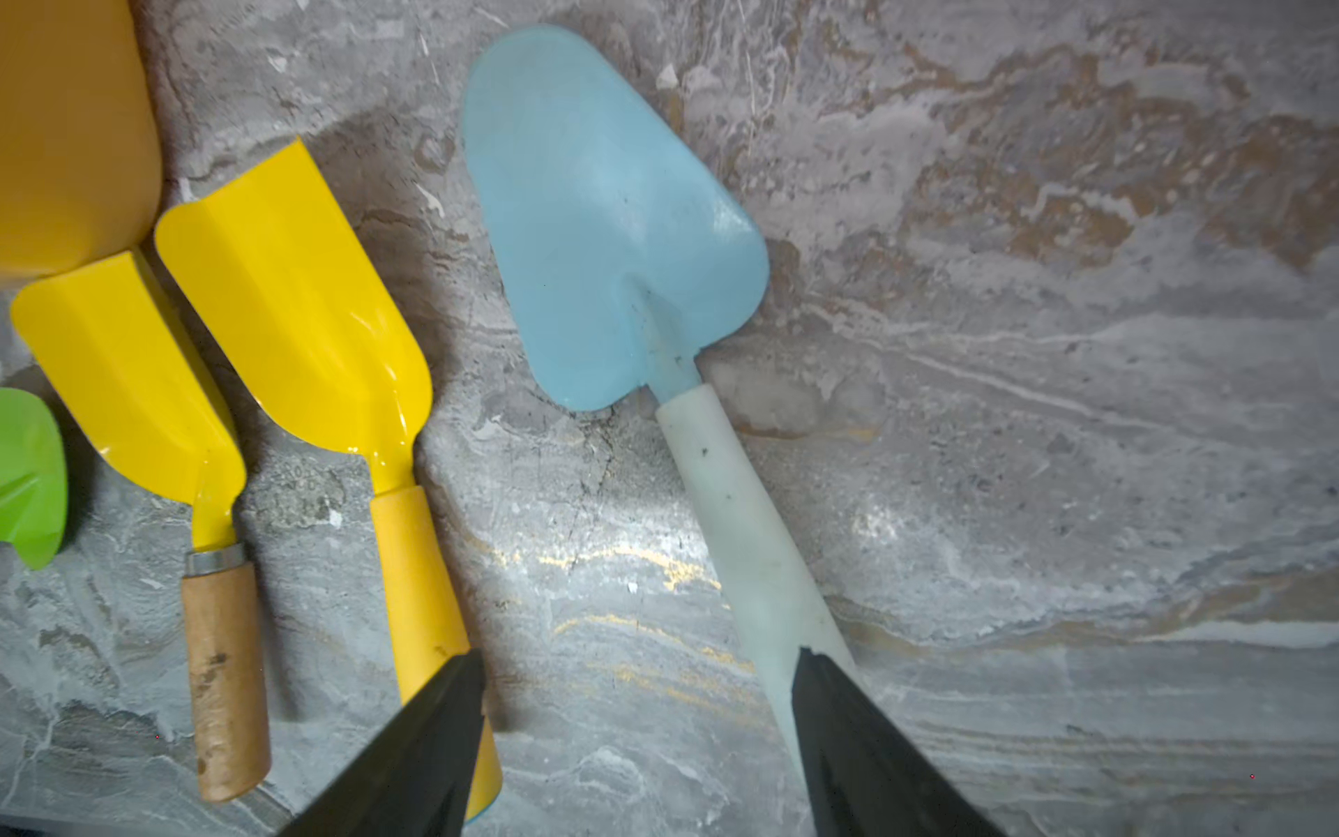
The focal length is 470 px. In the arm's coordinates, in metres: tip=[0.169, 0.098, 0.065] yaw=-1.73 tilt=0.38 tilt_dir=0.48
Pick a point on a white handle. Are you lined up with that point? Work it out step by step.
White handle: pixel (769, 588)
Going straight down, the gripper lands at: (688, 549)
Error right in the picture ≈ 0.025 m
Error up in the picture ≈ 0.005 m (as if seen from straight overhead; perspective puts the point's pixel below the landing spot)
Picture right, in the arm's axes = (cos(yaw), sin(yaw)) = (cos(-1.73), sin(-1.73)) = (-0.159, -0.987)
Picture up, in the arm's axes = (-sin(yaw), cos(yaw)) = (0.987, -0.159)
Move = error right · picture right + error up · picture up = 0.025 · (-0.159, -0.987) + 0.005 · (0.987, -0.159) = (0.001, -0.025) m
Goal = tip + move = (0.169, 0.098) + (0.001, -0.025) = (0.170, 0.073) m
Length of the move = √(0.001² + (-0.025)²) = 0.025 m
Lined up (within 0.02 m)? 0.025 ≥ 0.02, so no
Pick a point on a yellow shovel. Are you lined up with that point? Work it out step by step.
Yellow shovel: pixel (262, 254)
Going straight down, the gripper lands at: (688, 549)
Error right in the picture ≈ -0.141 m
Error up in the picture ≈ 0.089 m
Picture right, in the arm's axes = (cos(yaw), sin(yaw)) = (cos(-1.73), sin(-1.73)) = (-0.159, -0.987)
Picture up, in the arm's axes = (-sin(yaw), cos(yaw)) = (0.987, -0.159)
Move = error right · picture right + error up · picture up = -0.141 · (-0.159, -0.987) + 0.089 · (0.987, -0.159) = (0.110, 0.125) m
Goal = tip + move = (0.169, 0.098) + (0.110, 0.125) = (0.279, 0.223) m
Length of the move = √(0.110² + 0.125²) = 0.167 m
Lined up (within 0.02 m)? 0.167 ≥ 0.02, so no
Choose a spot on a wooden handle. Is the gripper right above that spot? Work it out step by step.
Wooden handle: pixel (220, 608)
Going straight down, the gripper lands at: (688, 549)
Error right in the picture ≈ -0.181 m
Error up in the picture ≈ -0.035 m
Picture right, in the arm's axes = (cos(yaw), sin(yaw)) = (cos(-1.73), sin(-1.73)) = (-0.159, -0.987)
Picture up, in the arm's axes = (-sin(yaw), cos(yaw)) = (0.987, -0.159)
Move = error right · picture right + error up · picture up = -0.181 · (-0.159, -0.987) + (-0.035) · (0.987, -0.159) = (-0.006, 0.184) m
Goal = tip + move = (0.169, 0.098) + (-0.006, 0.184) = (0.163, 0.282) m
Length of the move = √((-0.006)² + 0.184²) = 0.184 m
Lined up (within 0.02 m)? 0.184 ≥ 0.02, so no
